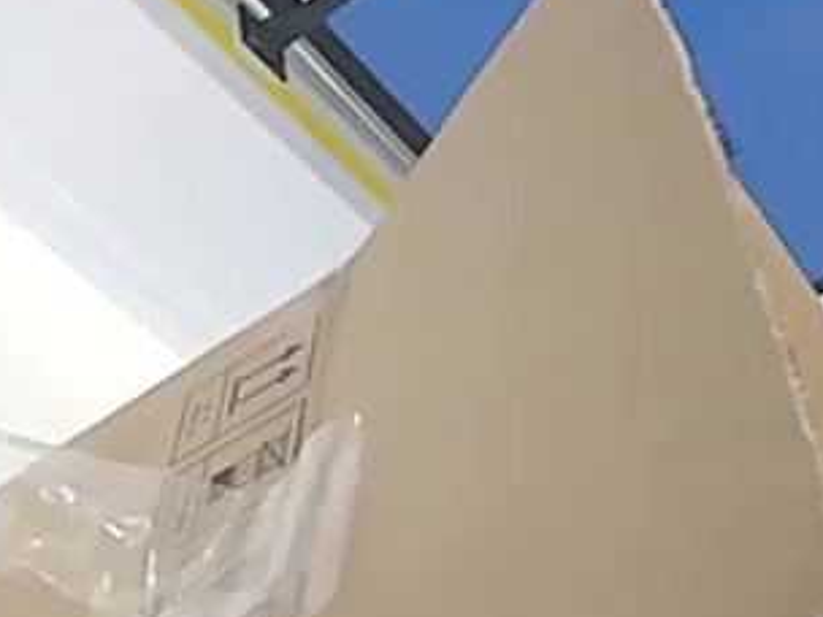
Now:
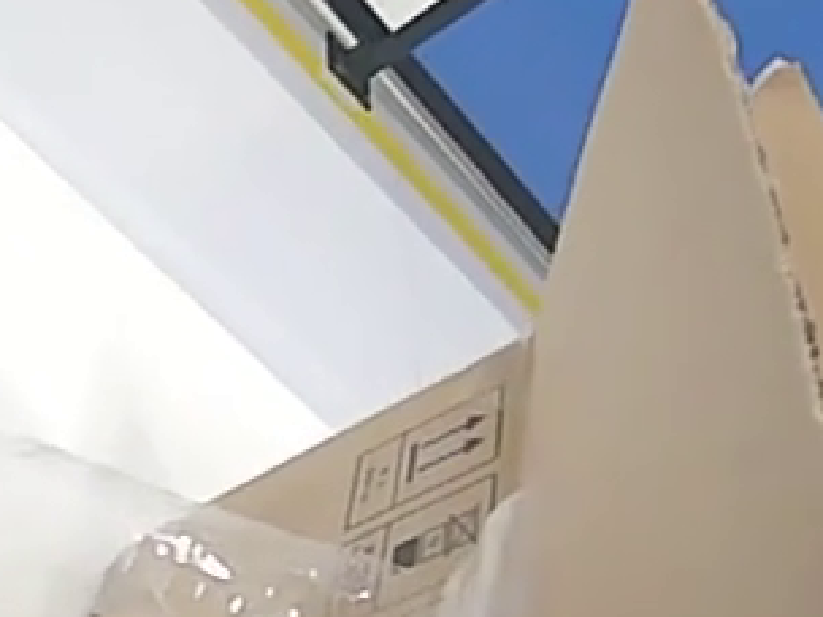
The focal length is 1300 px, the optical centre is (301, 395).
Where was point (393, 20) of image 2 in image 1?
out of view
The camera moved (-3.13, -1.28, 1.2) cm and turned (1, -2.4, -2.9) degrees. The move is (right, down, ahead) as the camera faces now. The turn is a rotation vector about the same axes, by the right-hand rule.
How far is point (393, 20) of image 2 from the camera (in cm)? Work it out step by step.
In image 1: out of view, so can't triangulate
Depth ~ 255.3 cm
